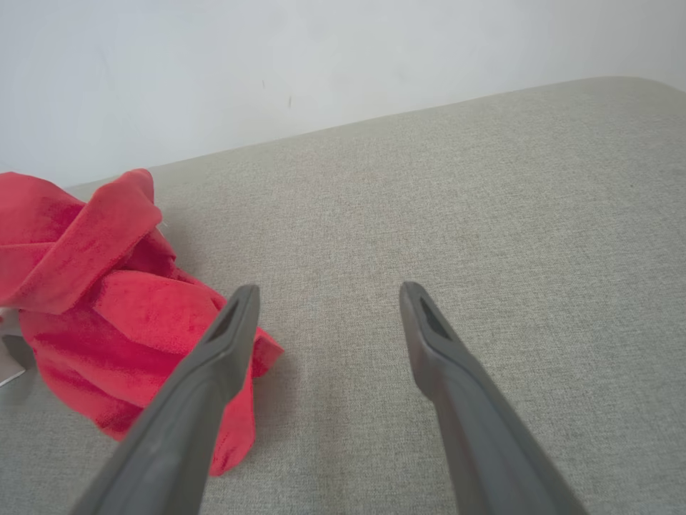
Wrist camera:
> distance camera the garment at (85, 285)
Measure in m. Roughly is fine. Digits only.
0.19
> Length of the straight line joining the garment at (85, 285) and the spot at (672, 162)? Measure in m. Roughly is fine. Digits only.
0.42
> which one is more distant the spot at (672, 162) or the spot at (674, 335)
spot at (672, 162)
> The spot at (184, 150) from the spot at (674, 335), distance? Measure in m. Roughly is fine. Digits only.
0.71
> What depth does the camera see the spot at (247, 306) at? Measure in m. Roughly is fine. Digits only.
0.10
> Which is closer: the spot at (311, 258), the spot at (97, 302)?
spot at (97, 302)
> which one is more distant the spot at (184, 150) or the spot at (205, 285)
spot at (184, 150)
